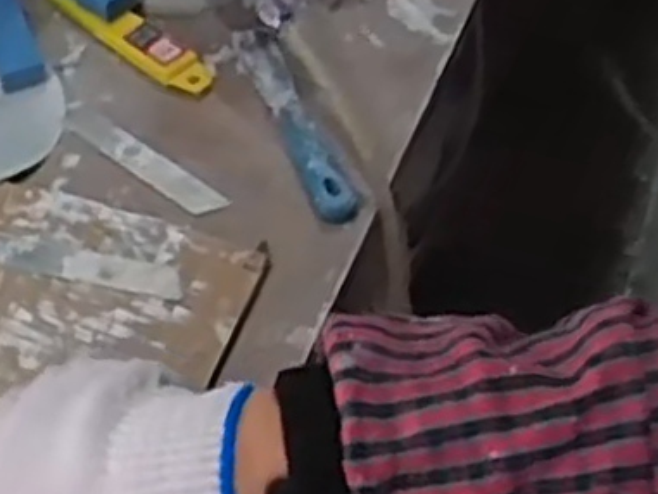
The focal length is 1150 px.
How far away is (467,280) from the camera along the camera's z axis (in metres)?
2.617

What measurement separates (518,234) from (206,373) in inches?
83.23

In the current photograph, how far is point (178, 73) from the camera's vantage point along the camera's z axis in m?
0.617

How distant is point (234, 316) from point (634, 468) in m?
0.209

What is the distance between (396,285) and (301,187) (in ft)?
0.242

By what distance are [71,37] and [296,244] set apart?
19.0 cm

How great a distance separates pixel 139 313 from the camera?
519 millimetres

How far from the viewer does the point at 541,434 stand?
369 mm

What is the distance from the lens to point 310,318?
20.94 inches

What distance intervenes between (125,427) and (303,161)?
231 mm

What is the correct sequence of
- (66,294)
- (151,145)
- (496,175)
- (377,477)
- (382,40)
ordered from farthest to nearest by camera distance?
(496,175) → (382,40) → (151,145) → (66,294) → (377,477)

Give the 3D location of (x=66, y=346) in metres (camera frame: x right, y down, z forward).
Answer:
(-0.118, 0.045, 0.510)

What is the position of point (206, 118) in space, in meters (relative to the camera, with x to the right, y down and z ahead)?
(-0.065, -0.069, 0.608)

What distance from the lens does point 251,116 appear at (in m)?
0.610

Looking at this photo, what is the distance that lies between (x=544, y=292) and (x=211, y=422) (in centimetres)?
231.9

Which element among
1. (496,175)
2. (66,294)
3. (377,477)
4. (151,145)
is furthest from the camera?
(496,175)

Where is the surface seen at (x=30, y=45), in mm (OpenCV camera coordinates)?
(-162, -110, 616)

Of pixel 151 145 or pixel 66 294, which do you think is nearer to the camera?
pixel 66 294

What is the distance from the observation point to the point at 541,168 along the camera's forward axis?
245.8 cm

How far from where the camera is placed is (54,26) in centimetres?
63.4

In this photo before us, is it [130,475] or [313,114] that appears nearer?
[130,475]

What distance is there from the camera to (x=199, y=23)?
0.638 meters

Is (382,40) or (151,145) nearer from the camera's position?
(151,145)
